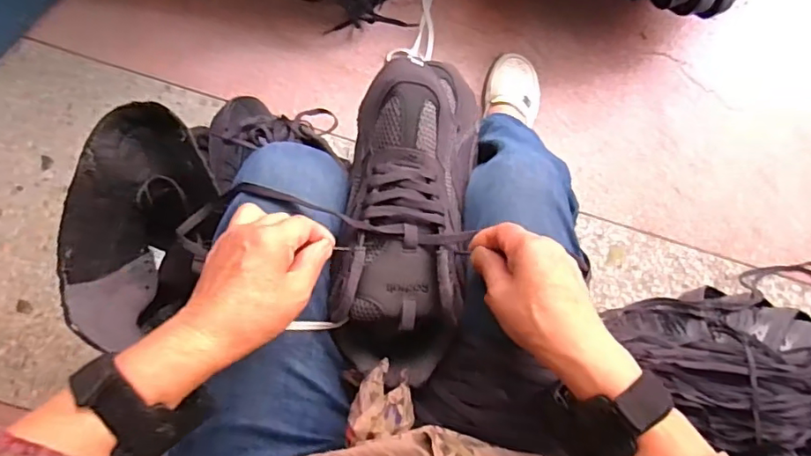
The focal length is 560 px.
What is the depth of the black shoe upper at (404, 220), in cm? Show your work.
Edge pixels: (447, 65), (393, 379)
Physical span ~ 26.7 cm
Apparent span = sqrt((447 - 393)**2 + (379 - 65)**2) = 319 px
Distance from the camera = focal length * physical span / apparent span = 560 * 26.7 / 319 = 46.9 cm
